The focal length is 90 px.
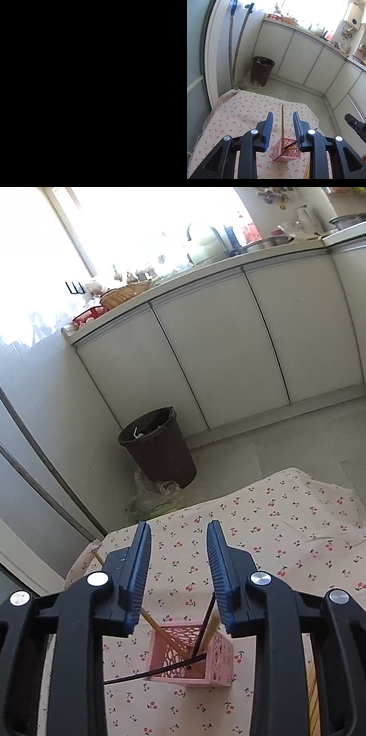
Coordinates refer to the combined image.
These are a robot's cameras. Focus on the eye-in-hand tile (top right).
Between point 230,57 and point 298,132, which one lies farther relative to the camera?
point 230,57

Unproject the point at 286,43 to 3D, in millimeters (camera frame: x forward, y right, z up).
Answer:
(985, 107, 554)

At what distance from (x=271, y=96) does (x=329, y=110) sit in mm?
826

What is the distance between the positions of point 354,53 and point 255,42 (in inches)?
62.34

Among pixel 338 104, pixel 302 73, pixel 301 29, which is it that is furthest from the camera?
pixel 302 73

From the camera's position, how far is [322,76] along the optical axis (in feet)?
3.782

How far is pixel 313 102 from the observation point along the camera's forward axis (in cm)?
117.1

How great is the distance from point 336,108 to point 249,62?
4.072 ft

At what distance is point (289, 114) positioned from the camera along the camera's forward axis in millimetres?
502

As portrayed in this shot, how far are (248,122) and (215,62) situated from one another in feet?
0.981

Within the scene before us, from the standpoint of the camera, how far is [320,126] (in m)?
0.848

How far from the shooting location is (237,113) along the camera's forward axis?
407mm

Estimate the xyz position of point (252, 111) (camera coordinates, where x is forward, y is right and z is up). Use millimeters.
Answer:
(441, -119, -110)

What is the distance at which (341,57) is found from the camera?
947 mm

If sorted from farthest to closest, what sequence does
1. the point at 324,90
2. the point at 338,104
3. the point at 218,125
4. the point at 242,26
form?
the point at 324,90, the point at 338,104, the point at 242,26, the point at 218,125

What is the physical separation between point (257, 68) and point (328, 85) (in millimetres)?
1019

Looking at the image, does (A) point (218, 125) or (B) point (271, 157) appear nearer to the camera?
(B) point (271, 157)

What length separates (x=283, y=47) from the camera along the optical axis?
3.354 ft

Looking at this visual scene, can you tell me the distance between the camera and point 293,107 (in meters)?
0.559

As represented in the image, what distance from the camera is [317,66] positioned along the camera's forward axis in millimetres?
1086

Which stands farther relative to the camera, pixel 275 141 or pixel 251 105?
pixel 251 105

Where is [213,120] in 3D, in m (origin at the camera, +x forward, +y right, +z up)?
(0.321, -0.285, -0.137)

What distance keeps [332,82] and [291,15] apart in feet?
4.428
